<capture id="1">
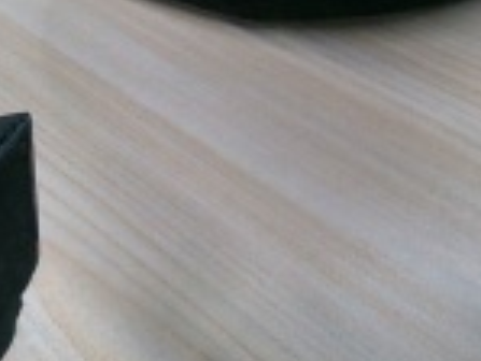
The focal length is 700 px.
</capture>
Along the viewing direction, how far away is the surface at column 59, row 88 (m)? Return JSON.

{"estimate_m": 0.163}

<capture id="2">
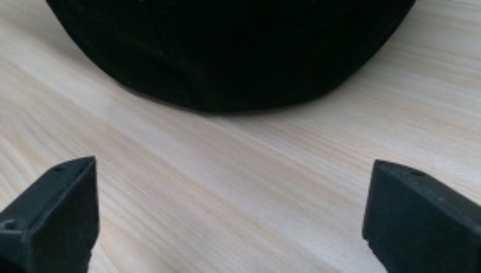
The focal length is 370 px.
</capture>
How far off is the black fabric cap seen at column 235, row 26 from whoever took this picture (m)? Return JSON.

{"estimate_m": 0.128}

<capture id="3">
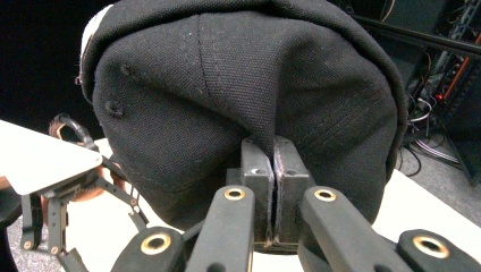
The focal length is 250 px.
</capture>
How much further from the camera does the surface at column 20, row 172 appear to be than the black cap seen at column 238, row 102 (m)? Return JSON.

{"estimate_m": 0.115}

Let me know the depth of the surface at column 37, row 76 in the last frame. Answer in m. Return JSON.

{"estimate_m": 0.882}

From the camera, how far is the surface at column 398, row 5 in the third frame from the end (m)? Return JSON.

{"estimate_m": 0.150}

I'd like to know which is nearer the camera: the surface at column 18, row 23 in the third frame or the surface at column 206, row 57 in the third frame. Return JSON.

{"estimate": "surface at column 206, row 57 in the third frame"}

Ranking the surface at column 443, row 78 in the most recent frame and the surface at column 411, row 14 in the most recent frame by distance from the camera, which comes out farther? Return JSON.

{"estimate": "surface at column 443, row 78 in the most recent frame"}

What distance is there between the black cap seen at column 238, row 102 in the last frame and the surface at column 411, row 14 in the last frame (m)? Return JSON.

{"estimate_m": 1.374}

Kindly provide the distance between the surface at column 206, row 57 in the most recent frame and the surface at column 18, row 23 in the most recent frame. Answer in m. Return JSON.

{"estimate_m": 0.989}

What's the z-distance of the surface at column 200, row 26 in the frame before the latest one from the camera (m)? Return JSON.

{"estimate_m": 0.128}

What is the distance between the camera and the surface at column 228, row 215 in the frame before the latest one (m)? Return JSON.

{"estimate_m": 0.138}

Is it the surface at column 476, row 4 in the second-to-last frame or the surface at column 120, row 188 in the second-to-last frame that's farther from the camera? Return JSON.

{"estimate": "surface at column 476, row 4 in the second-to-last frame"}

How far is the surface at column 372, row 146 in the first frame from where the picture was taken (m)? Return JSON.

{"estimate_m": 0.140}

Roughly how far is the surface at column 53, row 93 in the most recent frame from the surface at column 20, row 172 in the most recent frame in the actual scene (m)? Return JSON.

{"estimate_m": 0.961}

